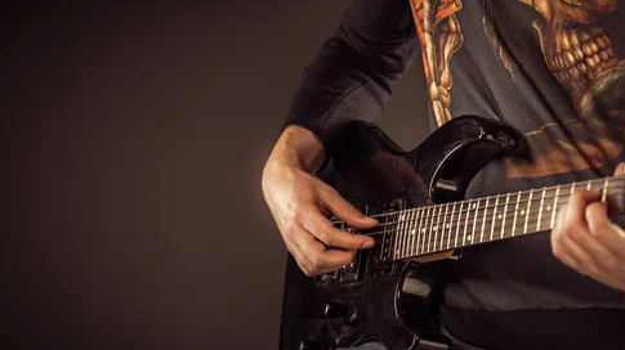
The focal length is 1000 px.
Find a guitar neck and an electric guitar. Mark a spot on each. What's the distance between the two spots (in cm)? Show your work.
Guitar neck: at (477, 219), depth ≈ 127.0 cm
Electric guitar: at (458, 224), depth ≈ 130.7 cm
Difference across the image ≈ 2.3 cm
Depth difference = 130.7 - 127.0 = 3.7 cm
Distance = √(difference across the image² + depth difference²) = √(2.3² + 3.7²) = 4.4 cm
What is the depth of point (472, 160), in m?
1.40
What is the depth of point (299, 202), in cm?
152.1
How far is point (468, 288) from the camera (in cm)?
140.4
